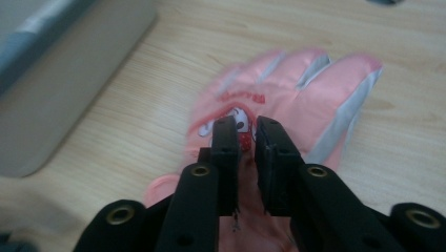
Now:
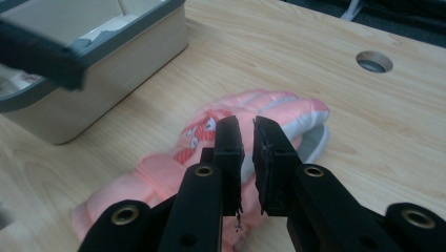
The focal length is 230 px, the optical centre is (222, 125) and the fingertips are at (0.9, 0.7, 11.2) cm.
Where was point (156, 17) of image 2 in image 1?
out of view
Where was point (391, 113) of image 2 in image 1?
[420, 51]
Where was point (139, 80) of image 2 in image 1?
[108, 72]
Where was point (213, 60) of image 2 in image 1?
[193, 28]
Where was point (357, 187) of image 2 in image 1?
[406, 147]
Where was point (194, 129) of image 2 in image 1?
[209, 125]
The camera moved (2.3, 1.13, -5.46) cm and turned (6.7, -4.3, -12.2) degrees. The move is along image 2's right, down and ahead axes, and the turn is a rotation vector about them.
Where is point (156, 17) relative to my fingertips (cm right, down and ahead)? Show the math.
Match in image 1: out of view, so can't triangulate
Estimated depth: about 27.5 cm
Right of the camera: about -8.0 cm
Down from the camera: about -13.1 cm
Offset = (right, down, depth) - fingertips = (-8.0, -13.1, 27.5) - (0.9, 0.7, 11.2) = (-8.9, -13.8, 16.3) cm
If I closed now, would that point be between the fingertips? no
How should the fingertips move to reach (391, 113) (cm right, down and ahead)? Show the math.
Match in image 1: (420, 51)
Lens distortion: small
Without the rotation = (420, 51) rotated by (-6.7, 4.3, 12.2) degrees = (457, 122)
Disparity in x = 457 - 391 = 66 px
Pixels from centre = 457 - 222 = 235 px
Depth = (focal length * move right - pixels from centre * move ahead) / disparity = (230 * 2.3 - 235 * (-5.46)) / 66 = (529 - (-1283.1)) / 66 = 1812.1 / 66 = 27.5 cm
Right of the camera: about 20.5 cm
Down from the camera: about -1.4 cm
Offset = (right, down, depth) - fingertips = (20.5, -1.4, 27.5) - (0.9, 0.7, 11.2) = (19.6, -2.1, 16.3) cm
If I closed now, would that point be between the fingertips? no
